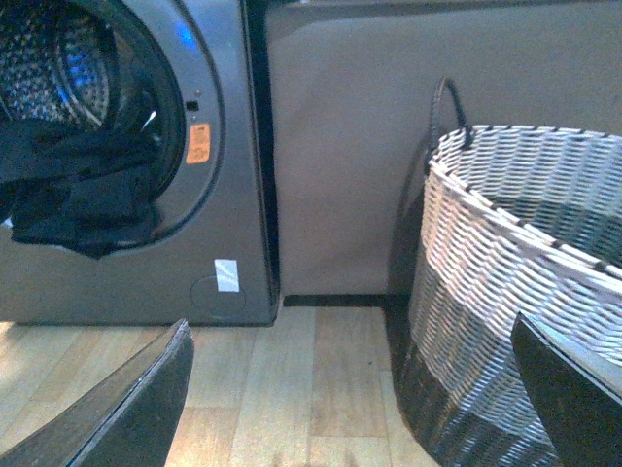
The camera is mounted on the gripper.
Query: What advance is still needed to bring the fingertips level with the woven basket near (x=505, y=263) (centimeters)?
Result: 22.3 centimeters from the fingertips.
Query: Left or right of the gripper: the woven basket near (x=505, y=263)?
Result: It's right for the woven basket near (x=505, y=263).
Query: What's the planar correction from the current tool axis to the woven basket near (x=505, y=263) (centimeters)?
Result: The gripper should go 17.2 centimeters to the right and 12.9 centimeters down.
